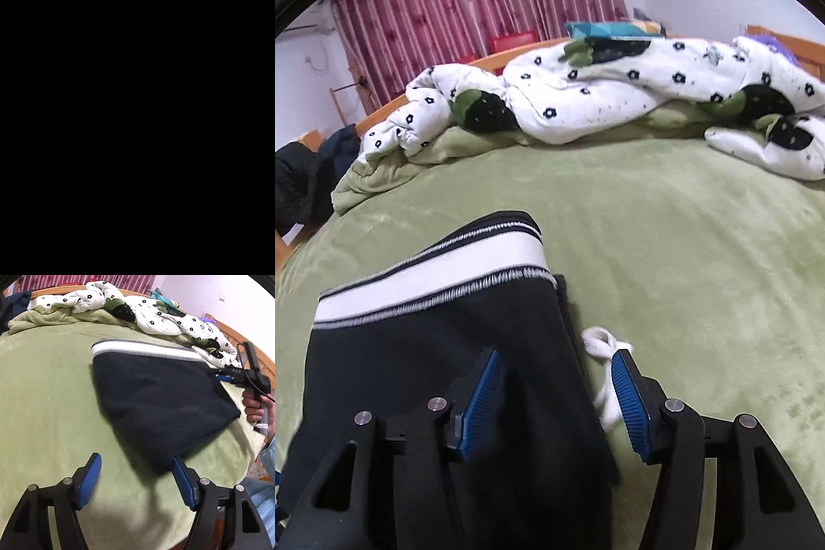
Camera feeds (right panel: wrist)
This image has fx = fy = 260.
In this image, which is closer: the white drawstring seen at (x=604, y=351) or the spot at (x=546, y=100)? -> The white drawstring seen at (x=604, y=351) is the nearer one.
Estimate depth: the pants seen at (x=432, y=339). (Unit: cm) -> Close to 15.9 centimetres.
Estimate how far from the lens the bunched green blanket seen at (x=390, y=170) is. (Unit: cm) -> The depth is 59.0 centimetres.
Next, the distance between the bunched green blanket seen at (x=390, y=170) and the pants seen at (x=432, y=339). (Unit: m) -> They're about 0.661 metres apart.
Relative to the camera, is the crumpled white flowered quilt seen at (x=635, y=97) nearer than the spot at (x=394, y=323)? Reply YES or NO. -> NO
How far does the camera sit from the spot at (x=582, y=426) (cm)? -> Roughly 11.7 centimetres.
